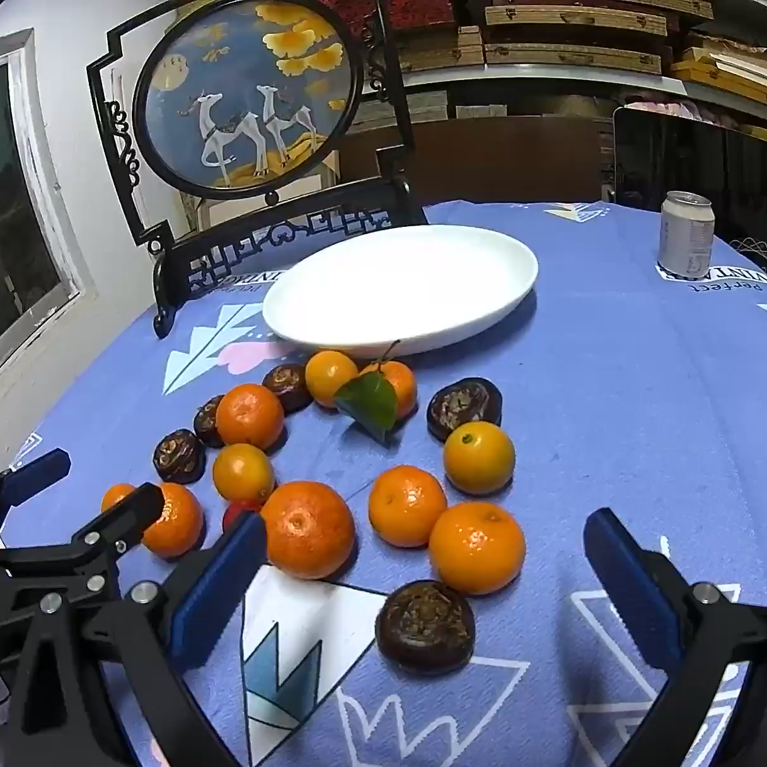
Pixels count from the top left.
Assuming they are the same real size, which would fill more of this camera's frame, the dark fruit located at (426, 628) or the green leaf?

The dark fruit.

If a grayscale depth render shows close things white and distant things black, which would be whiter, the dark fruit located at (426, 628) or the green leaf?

The dark fruit.

